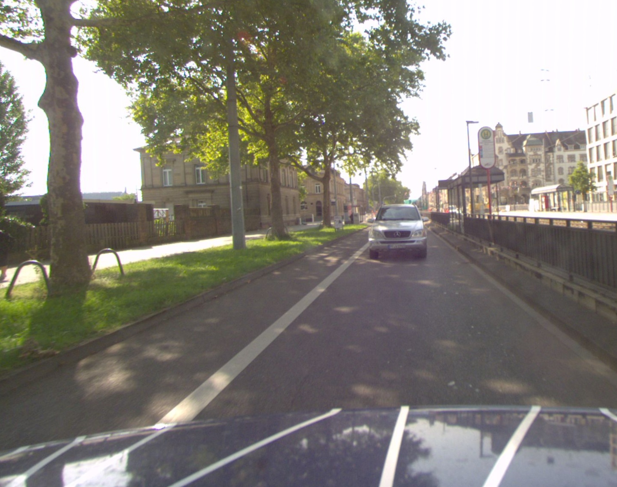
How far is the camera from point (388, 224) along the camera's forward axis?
1229 cm

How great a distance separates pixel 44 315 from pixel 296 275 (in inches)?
198

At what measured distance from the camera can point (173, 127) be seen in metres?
23.1

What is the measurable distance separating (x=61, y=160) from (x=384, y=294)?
7134mm

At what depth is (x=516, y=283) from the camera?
22.9 feet

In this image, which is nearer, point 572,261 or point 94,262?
point 572,261

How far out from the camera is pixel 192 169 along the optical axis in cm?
4625

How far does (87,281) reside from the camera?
9.83m

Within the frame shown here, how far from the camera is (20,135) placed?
32.1 meters

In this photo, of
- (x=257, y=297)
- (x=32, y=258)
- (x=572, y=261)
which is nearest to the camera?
(x=572, y=261)

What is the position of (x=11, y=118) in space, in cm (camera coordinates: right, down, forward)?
(-1963, -881, 3228)

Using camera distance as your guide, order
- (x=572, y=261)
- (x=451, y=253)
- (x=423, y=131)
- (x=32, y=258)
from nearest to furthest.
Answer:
(x=572, y=261) → (x=451, y=253) → (x=32, y=258) → (x=423, y=131)

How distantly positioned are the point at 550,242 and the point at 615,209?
30.0 meters

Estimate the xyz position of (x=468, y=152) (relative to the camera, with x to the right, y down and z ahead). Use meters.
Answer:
(6.27, -3.55, 13.91)

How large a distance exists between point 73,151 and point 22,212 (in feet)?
58.3

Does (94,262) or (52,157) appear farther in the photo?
(94,262)

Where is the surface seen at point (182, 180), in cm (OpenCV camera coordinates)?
(-1276, -705, 4649)

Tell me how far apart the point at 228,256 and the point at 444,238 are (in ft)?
32.6

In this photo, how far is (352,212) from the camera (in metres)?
51.5

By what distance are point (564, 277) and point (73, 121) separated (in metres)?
10.2

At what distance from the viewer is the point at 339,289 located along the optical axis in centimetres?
859

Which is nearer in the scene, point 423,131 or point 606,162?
point 423,131

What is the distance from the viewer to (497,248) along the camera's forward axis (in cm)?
952
